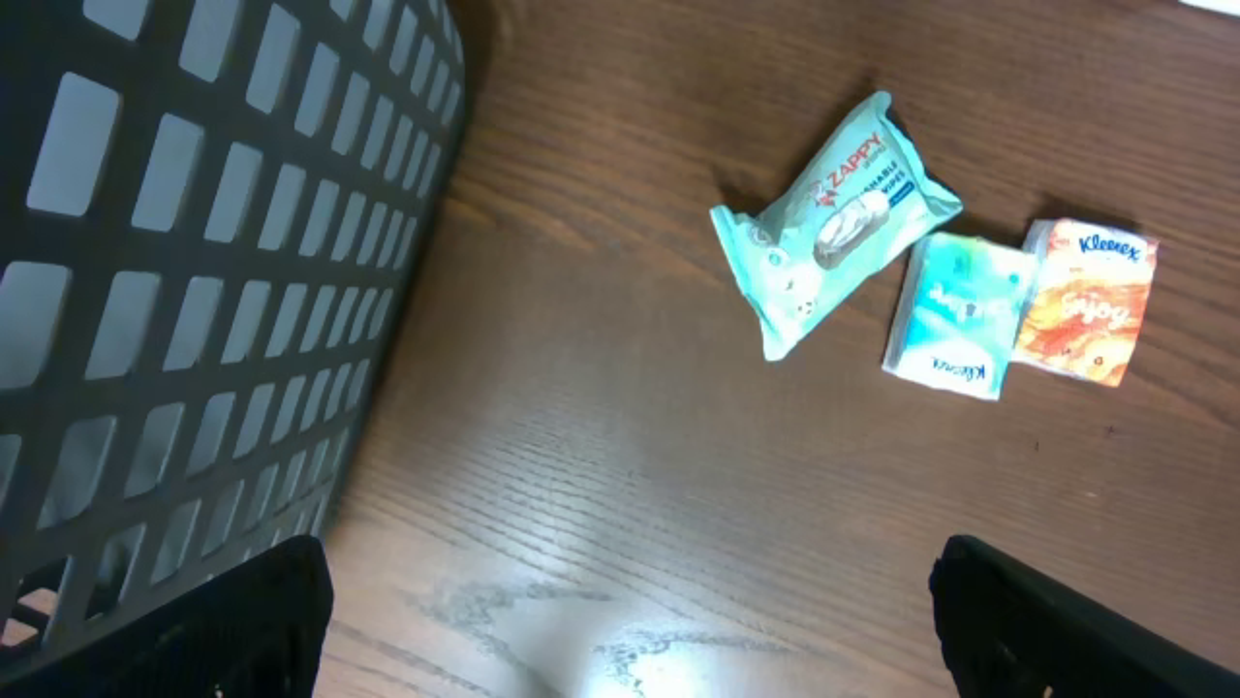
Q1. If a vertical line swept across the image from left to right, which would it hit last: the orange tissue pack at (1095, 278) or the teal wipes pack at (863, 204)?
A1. the orange tissue pack

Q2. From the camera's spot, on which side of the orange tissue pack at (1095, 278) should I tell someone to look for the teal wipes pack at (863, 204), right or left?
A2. left

